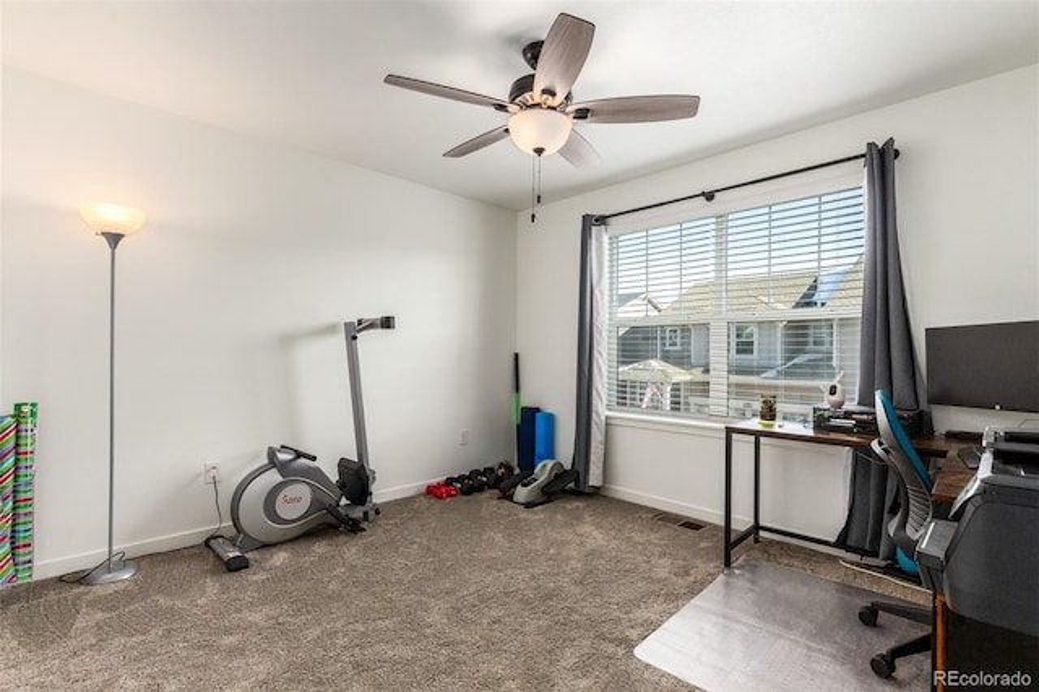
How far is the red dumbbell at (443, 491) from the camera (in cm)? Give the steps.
Opposite edges: (424, 490), (458, 490)
True size ≈ 26.9 cm
Size in pixels = 458 - 424 = 34 px
Focal length ≈ 490 px
Depth = focal length × true size / size in pixels = 490 × 26.9 / 34 = 387.7 cm
